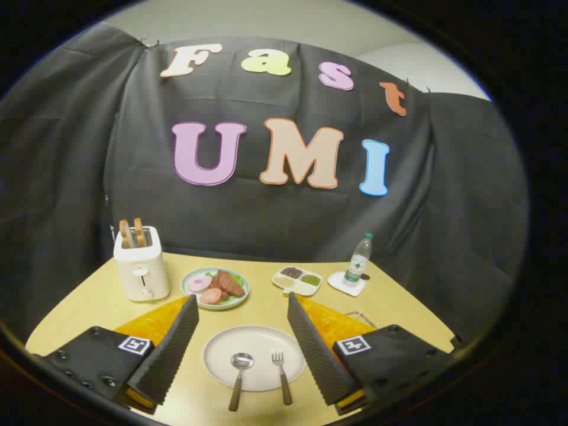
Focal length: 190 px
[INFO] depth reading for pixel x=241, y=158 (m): 0.72
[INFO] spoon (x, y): x=241, y=364
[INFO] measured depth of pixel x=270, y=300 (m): 0.53
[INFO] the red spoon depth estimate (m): Not in the image
